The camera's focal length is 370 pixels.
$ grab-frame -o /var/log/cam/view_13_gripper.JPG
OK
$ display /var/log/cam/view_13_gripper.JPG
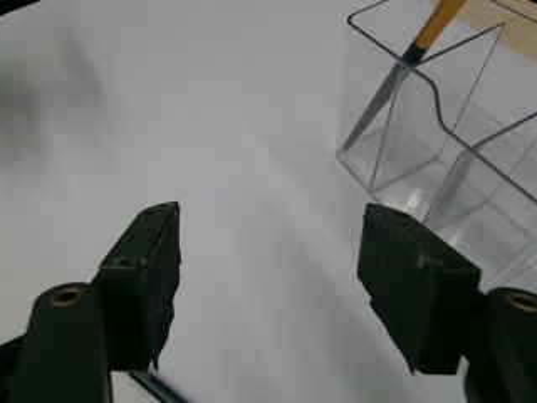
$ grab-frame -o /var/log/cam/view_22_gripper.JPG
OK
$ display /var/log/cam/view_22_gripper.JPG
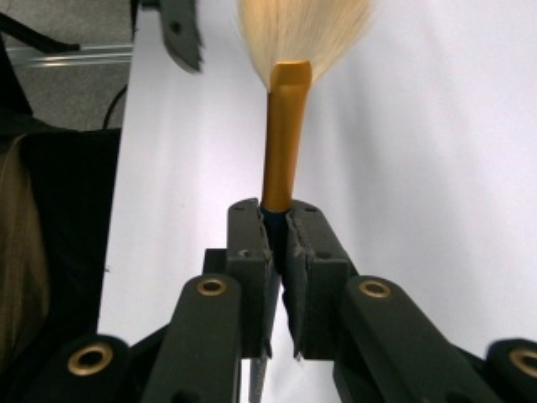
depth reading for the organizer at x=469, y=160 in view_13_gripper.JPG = 15.5cm
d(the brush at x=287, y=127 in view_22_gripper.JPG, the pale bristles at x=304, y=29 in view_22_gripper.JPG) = 2.1cm
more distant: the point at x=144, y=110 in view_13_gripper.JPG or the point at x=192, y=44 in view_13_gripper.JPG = the point at x=192, y=44 in view_13_gripper.JPG
